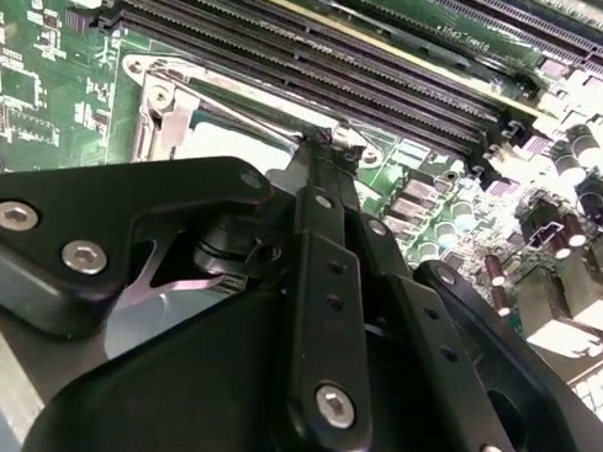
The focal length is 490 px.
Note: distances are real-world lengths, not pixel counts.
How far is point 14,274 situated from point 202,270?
0.150 ft

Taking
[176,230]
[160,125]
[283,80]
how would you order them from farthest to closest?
[160,125], [283,80], [176,230]

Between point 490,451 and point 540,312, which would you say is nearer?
point 490,451

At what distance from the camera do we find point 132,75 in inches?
6.87

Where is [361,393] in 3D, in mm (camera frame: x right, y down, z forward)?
(8, 23, 68)

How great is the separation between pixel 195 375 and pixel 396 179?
0.143m

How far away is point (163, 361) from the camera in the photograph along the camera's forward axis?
0.066 m

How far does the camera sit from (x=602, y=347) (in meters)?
0.202

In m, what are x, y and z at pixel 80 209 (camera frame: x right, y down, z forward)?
(-0.036, -0.003, 0.078)

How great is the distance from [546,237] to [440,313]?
119 mm

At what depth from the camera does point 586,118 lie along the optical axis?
0.167 metres

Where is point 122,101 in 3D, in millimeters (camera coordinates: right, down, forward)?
(-70, -48, 186)

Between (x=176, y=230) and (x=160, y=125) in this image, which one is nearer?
(x=176, y=230)

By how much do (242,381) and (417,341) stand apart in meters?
0.032

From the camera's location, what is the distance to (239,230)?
0.355ft

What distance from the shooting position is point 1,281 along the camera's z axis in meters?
0.067

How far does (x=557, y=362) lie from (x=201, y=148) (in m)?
0.180

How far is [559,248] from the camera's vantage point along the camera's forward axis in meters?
0.195

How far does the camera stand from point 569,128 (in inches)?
6.72

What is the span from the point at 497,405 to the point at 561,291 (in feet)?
0.432

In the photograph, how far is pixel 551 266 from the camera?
21.6 cm

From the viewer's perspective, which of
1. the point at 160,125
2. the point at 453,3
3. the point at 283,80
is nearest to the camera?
the point at 453,3

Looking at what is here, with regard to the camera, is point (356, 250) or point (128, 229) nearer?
point (128, 229)
